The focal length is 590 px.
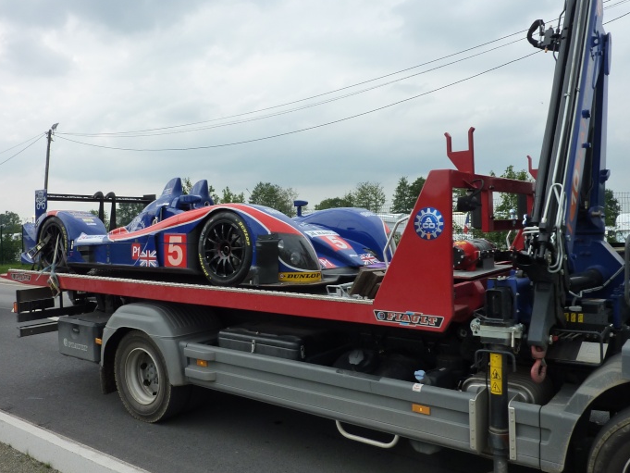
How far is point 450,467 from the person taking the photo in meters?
4.45

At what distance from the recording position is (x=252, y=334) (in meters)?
4.93

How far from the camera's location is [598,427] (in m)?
3.79

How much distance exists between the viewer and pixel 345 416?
4.10 metres

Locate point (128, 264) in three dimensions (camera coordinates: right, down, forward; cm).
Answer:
(-195, 29, 621)

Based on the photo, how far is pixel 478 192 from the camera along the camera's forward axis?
388 centimetres

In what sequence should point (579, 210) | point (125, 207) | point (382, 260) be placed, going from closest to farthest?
point (579, 210) → point (382, 260) → point (125, 207)

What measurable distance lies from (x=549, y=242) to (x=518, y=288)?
459 mm

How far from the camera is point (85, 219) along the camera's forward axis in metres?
7.18

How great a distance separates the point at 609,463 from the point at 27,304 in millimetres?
6451

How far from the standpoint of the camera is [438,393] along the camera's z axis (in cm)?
364

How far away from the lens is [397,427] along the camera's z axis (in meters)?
3.83

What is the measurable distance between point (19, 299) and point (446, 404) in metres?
5.54

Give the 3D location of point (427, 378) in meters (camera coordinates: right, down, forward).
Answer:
(0.74, 0.93, 3.87)

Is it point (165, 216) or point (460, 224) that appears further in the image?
point (165, 216)

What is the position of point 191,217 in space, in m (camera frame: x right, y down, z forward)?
(-1.17, -0.18, 5.62)

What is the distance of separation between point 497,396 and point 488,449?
0.34 metres

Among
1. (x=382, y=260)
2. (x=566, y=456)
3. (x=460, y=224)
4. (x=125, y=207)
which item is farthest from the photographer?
(x=125, y=207)

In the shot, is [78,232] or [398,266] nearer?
[398,266]

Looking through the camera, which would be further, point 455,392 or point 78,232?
point 78,232

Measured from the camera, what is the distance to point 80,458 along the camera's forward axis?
4.03 m

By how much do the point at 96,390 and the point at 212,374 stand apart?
2.55m

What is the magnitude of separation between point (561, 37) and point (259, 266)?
2.86 m
